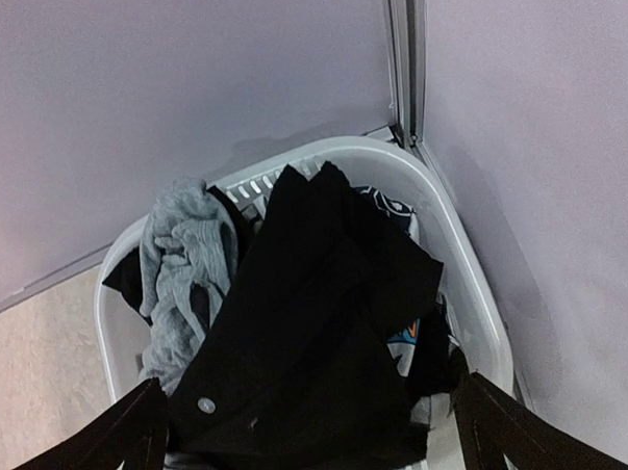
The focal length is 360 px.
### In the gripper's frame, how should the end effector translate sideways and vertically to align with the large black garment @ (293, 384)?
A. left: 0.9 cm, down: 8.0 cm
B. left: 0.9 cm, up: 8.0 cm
A. left: 0.9 cm, down: 8.0 cm

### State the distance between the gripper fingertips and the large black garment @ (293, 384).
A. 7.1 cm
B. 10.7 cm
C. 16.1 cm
B. 10.7 cm

